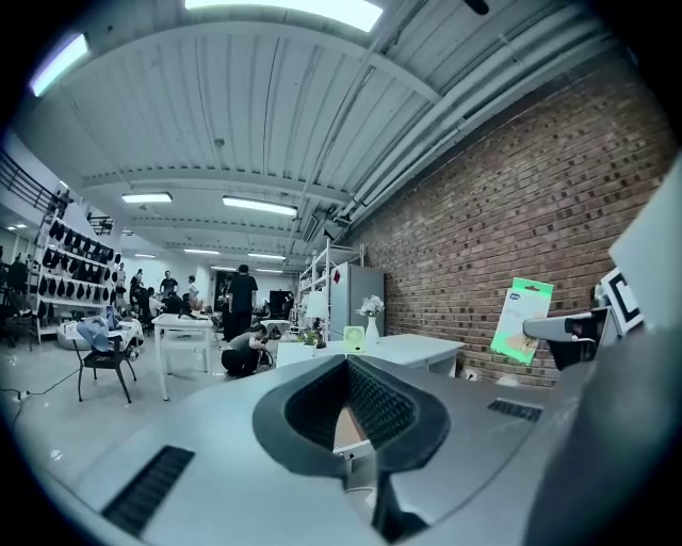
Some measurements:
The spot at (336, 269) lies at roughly two hundred five centimetres from the camera.
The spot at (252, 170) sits one hundred eighty-nine centimetres from the camera.
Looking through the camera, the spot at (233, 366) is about one hundred sixty centimetres away.
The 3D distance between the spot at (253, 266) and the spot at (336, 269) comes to three hundred thirty-three centimetres.
